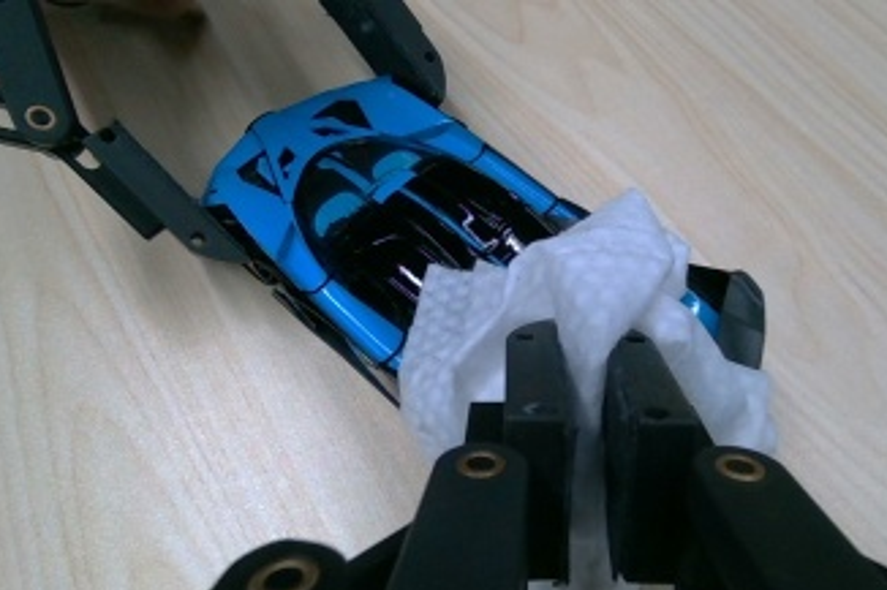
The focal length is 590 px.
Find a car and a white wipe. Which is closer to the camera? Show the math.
Car: at (363, 191), depth ≈ 14.7 cm
White wipe: at (594, 278), depth ≈ 9.0 cm
Compare the depths: 9.0 < 14.7
Answer: white wipe
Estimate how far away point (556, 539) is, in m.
0.073
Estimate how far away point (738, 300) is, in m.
0.118
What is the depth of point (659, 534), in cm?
7.4
